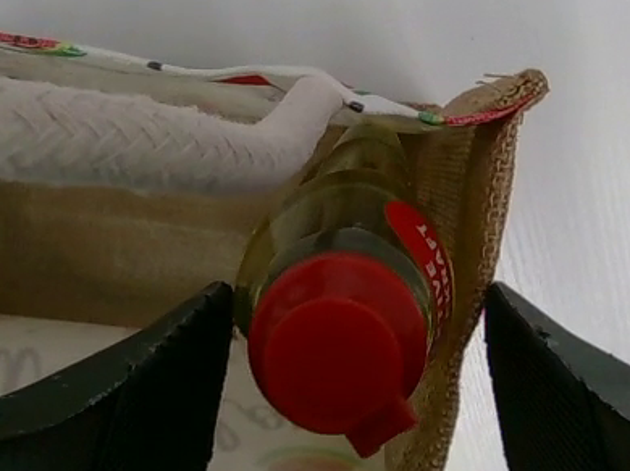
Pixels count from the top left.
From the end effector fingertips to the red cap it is 0.052m.
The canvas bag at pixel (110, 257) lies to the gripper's left.
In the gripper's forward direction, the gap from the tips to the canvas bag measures 0.085m.
